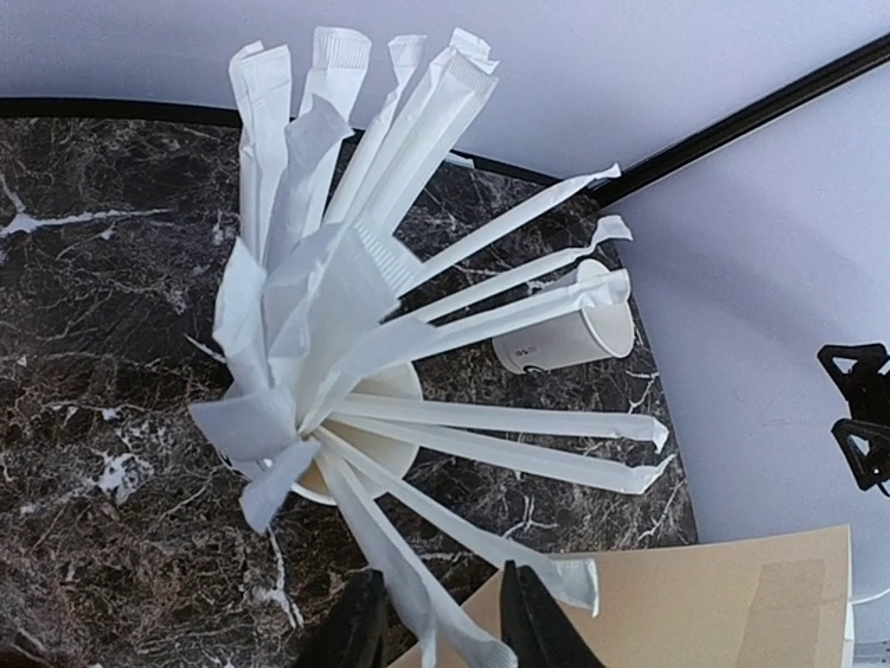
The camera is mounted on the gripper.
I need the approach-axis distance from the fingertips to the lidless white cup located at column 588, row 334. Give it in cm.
About 27.0 centimetres along the axis.
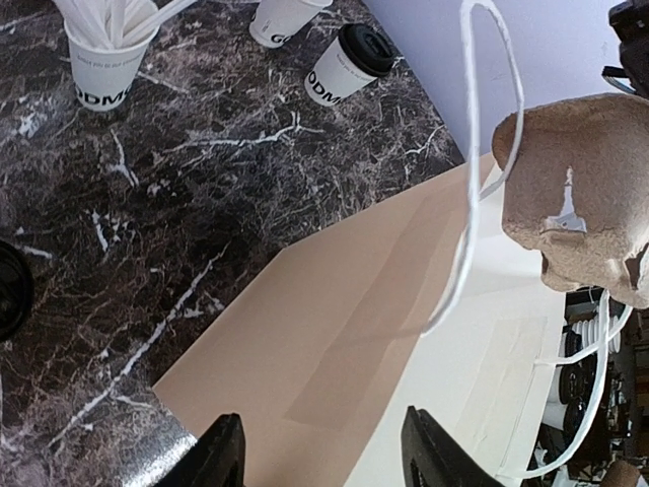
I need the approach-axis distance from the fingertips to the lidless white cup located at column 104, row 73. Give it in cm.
About 22.0 centimetres along the axis.
